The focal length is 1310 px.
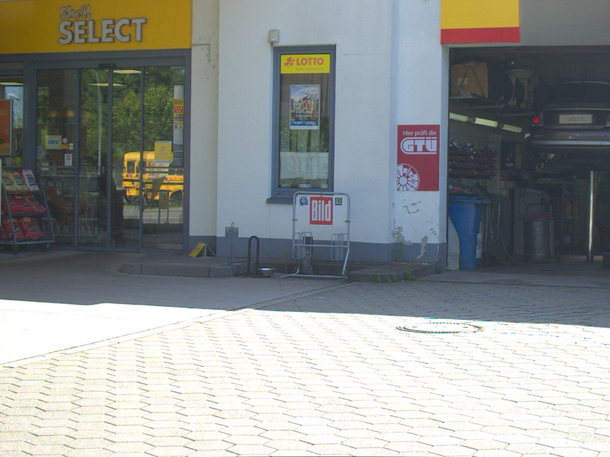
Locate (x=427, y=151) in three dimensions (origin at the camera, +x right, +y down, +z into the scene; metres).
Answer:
(1.67, -1.05, 17.87)

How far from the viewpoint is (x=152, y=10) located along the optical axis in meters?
19.4

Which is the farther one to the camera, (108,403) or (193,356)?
(193,356)

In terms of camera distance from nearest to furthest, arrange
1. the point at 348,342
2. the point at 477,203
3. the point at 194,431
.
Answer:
the point at 194,431 < the point at 348,342 < the point at 477,203

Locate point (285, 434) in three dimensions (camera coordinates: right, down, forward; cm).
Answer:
(-10, 107, 680)

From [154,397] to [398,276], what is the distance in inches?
321

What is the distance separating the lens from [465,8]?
17563 mm

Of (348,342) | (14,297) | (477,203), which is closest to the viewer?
(348,342)

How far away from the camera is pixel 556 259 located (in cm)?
1861

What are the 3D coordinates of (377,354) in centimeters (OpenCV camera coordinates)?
(52, 90, 941)

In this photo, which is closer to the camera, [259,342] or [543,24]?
[259,342]

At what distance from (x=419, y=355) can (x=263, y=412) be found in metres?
2.37

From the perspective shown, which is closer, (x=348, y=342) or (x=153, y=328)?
(x=348, y=342)

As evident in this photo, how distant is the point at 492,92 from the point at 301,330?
945cm

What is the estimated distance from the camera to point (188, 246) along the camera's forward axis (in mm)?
18682

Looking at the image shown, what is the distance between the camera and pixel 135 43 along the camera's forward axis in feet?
64.4

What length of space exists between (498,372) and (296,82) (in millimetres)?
10515

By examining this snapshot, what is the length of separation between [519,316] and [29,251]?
9182 millimetres

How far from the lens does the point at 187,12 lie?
1915 cm

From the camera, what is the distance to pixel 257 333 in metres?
10.5

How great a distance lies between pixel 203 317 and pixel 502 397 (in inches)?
173

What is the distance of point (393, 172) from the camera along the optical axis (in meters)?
17.8

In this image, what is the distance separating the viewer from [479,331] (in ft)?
34.8
